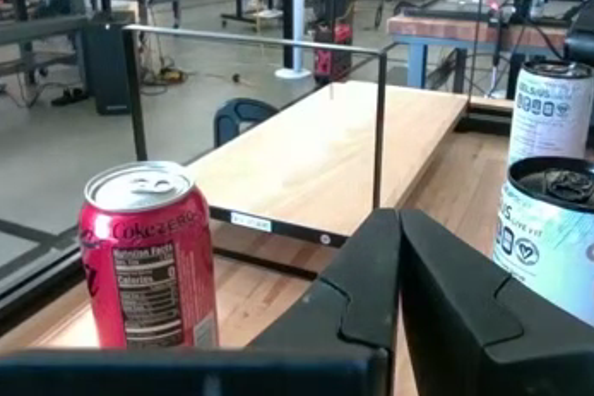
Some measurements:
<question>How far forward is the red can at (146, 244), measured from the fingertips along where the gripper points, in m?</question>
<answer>0.134 m</answer>
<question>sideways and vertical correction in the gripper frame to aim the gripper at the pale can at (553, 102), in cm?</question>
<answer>14.0 cm right / 5.9 cm down</answer>
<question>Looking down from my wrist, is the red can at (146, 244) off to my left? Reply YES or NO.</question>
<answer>YES</answer>
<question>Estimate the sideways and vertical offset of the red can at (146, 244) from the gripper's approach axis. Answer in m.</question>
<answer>0.108 m left / 0.082 m down</answer>
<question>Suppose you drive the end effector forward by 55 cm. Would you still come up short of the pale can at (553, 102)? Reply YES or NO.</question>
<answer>NO</answer>
